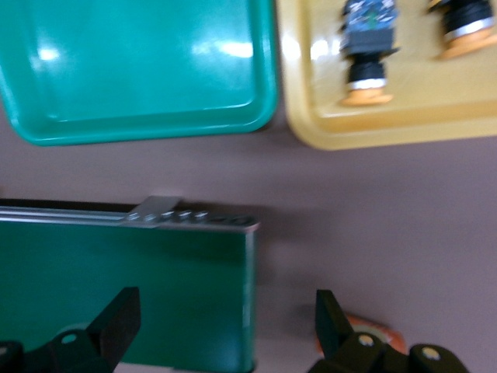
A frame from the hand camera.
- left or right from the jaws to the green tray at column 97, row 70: left
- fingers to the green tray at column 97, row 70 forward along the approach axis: 13.5 centimetres
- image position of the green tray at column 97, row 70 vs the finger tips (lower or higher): higher
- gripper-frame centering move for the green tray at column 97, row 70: 13.1 centimetres to the left and 15.5 centimetres up
